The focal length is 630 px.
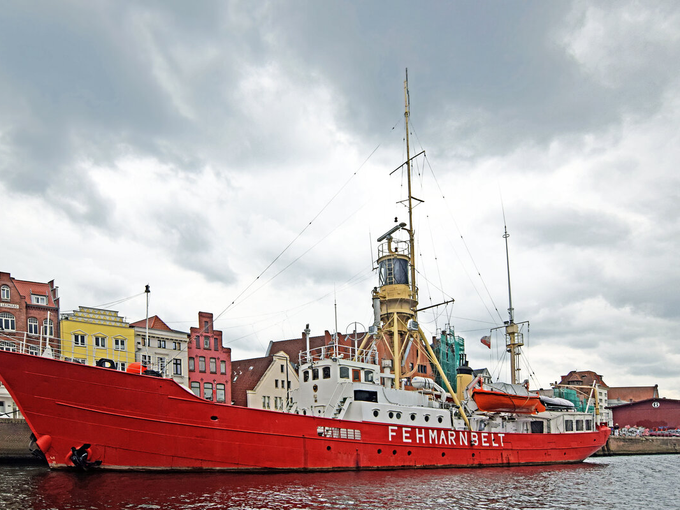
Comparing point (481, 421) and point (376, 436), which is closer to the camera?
point (376, 436)

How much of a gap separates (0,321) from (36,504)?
24.7 m

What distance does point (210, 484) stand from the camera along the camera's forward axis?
787 inches

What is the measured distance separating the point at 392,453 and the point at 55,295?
87.5 ft

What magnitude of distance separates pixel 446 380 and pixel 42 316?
25.6 meters

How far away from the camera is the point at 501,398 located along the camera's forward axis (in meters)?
32.1

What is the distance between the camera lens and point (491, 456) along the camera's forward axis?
31.3m

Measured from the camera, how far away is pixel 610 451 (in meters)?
56.9

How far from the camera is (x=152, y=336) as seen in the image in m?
43.3

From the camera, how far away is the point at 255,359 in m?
50.8

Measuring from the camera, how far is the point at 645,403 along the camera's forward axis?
7561cm

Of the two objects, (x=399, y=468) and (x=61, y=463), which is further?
(x=399, y=468)

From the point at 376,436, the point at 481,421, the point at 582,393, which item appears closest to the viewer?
the point at 376,436

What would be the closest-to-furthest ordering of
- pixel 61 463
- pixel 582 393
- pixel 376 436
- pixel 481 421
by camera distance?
pixel 61 463, pixel 376 436, pixel 481 421, pixel 582 393

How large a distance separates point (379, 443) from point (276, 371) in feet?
76.1

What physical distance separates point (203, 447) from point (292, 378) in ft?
88.2

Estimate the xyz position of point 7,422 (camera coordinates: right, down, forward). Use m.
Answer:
(-16.32, 8.26, 30.76)

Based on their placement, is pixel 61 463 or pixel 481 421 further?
pixel 481 421

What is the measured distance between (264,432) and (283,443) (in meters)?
0.98

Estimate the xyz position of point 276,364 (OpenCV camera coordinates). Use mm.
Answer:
(-4872, 8441, 48823)

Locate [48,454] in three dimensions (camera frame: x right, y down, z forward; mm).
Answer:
(-9825, 6709, 21102)

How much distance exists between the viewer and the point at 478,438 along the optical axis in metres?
30.7

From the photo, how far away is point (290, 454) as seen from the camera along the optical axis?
24.0 metres
